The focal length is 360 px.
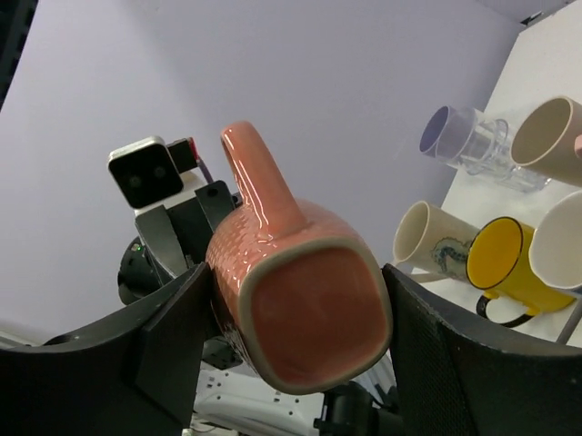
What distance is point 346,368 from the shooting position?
0.12 metres

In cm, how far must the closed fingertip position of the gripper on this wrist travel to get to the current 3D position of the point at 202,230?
11.2

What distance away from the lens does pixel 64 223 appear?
2.411 feet

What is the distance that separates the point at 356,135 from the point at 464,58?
278 millimetres

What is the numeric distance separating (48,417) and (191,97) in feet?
2.44

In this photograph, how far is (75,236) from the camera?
2.428 ft

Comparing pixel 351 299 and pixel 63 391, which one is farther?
pixel 351 299

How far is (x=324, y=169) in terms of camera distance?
0.76m

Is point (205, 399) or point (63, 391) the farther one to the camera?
point (205, 399)

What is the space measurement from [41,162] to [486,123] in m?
0.81

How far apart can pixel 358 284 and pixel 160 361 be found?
6.4 cm

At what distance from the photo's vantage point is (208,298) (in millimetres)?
142

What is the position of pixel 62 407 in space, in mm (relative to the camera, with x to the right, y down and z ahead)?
(-41, 32, 61)

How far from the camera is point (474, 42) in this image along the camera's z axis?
2.434 ft

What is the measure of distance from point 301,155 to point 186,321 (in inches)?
26.06

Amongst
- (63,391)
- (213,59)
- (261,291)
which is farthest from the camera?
(213,59)

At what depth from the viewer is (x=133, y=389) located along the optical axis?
84 millimetres

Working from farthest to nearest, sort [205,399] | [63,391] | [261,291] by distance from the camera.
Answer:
[205,399] > [261,291] > [63,391]

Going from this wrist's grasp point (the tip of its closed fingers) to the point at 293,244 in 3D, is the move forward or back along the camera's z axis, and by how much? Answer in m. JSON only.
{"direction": "back", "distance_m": 0.035}

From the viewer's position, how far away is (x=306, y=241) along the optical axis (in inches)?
4.53

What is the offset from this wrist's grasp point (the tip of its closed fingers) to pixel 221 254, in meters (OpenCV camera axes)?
(-0.028, -0.006, -0.011)

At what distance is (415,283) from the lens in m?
0.12

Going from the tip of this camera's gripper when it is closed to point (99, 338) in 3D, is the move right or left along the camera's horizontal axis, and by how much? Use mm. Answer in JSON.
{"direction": "left", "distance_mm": 42}

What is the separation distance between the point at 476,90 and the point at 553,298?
54.1 cm

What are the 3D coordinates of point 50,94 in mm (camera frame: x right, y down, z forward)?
(-492, -256, 701)

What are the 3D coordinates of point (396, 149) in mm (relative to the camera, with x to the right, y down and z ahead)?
(211, -159, 764)

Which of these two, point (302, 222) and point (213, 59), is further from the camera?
point (213, 59)
